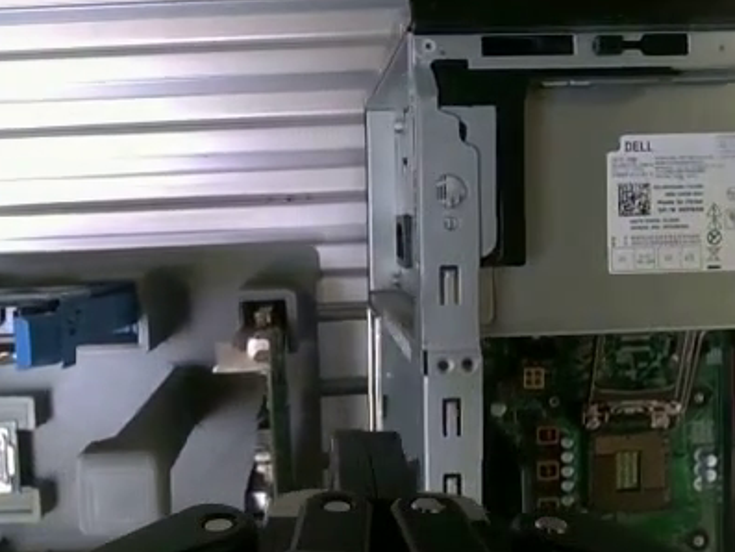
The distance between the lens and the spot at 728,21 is 9 inches.
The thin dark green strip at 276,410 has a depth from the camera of 12 inches.
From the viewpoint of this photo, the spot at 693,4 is 9 inches away.
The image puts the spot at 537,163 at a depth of 9 inches.
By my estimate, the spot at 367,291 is 15 inches from the camera.
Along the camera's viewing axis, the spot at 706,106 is 9 inches out.
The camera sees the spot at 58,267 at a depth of 14 inches.
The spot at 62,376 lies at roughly 14 inches from the camera.
